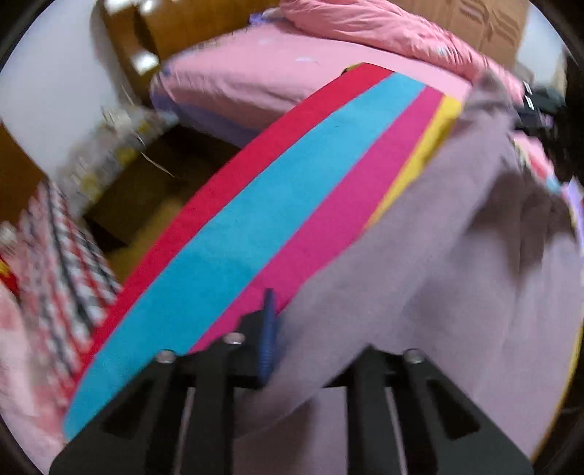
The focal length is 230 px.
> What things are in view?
A greyish-mauve cloth, a striped cloth, black gripper parts, pink bedding, a wooden frame and a red-and-white patterned cloth are in view.
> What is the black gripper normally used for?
Grasping and holding objects
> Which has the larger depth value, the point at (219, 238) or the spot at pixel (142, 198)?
the spot at pixel (142, 198)
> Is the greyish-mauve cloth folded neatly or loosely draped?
It is loosely draped, with wrinkles and folds.
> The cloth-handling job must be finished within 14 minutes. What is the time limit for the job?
14 minutes
